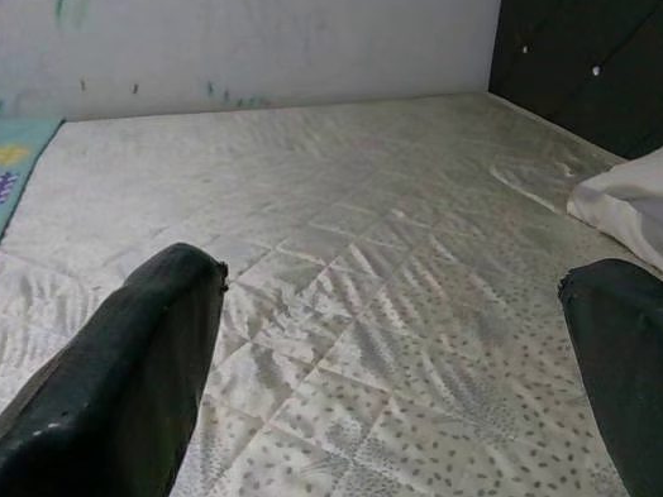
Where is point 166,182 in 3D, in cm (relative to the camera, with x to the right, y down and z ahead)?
(-33.1, -13.2, 104.9)

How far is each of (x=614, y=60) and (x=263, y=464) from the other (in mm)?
1181

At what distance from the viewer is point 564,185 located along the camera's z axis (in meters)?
1.075

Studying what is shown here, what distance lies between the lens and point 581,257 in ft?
2.737

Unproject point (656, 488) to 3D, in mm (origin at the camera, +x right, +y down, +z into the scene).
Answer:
(48, 36, 75)

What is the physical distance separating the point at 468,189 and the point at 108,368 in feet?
3.405

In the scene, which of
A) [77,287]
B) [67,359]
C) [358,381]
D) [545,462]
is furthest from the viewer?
[77,287]

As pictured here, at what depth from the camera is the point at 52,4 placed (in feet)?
4.081

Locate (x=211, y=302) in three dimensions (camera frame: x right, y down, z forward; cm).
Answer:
(-2.2, 1.0, 9.6)

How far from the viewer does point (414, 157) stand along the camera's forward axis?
3.885ft

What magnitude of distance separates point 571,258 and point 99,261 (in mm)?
751

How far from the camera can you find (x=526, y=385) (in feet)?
1.942

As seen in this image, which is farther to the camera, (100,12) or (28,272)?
(100,12)

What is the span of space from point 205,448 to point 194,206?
0.534 metres

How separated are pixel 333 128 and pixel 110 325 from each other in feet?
4.307

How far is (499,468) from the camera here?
1.633 feet

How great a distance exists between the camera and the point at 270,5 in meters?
1.370

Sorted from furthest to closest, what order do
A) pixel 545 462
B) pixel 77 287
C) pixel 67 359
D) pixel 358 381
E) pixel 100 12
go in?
pixel 100 12
pixel 77 287
pixel 358 381
pixel 545 462
pixel 67 359

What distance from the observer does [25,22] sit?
4.091 feet

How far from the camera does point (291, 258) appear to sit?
81.4 centimetres

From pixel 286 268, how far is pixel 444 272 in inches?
9.55

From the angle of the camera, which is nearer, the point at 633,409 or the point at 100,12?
the point at 633,409
